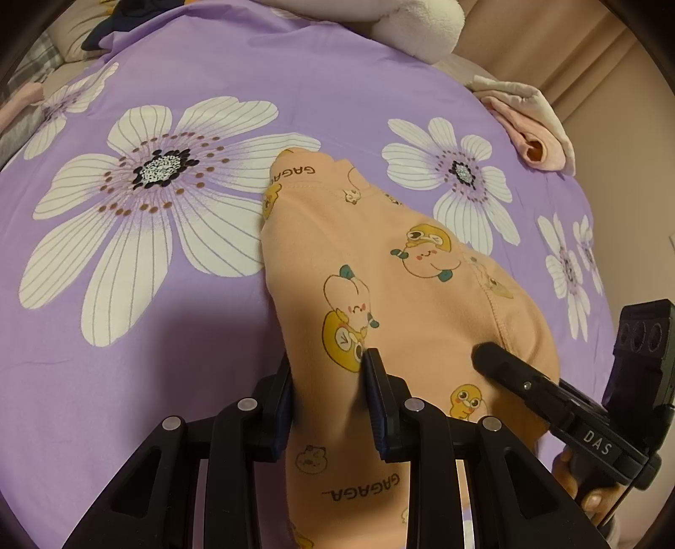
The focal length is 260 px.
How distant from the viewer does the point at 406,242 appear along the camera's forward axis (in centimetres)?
15.7

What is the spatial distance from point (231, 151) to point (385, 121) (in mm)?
207

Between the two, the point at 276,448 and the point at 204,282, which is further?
the point at 204,282

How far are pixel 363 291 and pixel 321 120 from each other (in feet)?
0.676

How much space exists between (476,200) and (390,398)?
29.3 centimetres

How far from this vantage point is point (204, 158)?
0.164 meters

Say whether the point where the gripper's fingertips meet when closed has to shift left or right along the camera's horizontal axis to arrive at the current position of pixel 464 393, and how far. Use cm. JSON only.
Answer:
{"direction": "right", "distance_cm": 7.4}

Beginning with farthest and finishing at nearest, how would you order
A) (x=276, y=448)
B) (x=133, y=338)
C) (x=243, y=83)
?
(x=243, y=83), (x=133, y=338), (x=276, y=448)

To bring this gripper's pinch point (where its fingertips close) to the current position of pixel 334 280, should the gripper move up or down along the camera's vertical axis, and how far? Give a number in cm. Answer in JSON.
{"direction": "up", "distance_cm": 3.9}

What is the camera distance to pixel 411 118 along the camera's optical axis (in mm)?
304

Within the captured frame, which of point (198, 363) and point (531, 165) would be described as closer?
point (198, 363)

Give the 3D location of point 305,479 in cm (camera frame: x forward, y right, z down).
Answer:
(8.3, -1.2, 7.6)

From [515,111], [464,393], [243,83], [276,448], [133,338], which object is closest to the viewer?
[276,448]

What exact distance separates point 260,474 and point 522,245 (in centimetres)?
37.7

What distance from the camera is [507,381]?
4.68 inches

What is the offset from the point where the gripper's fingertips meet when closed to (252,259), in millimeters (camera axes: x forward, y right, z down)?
(16, -49, -53)

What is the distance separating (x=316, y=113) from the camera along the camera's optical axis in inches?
9.16

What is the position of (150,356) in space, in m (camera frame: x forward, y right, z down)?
(0.105, -0.095, 0.034)

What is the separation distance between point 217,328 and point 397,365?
0.311ft

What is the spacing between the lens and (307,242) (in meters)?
0.119

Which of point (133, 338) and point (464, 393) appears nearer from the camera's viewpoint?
point (133, 338)

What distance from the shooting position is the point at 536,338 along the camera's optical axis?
0.442ft

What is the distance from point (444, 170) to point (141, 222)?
0.314m

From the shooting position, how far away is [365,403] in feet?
0.323

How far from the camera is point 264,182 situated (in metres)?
0.173

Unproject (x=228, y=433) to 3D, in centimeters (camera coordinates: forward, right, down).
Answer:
(6.3, -3.2, 4.2)

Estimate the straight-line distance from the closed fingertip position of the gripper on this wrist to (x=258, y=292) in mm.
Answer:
55
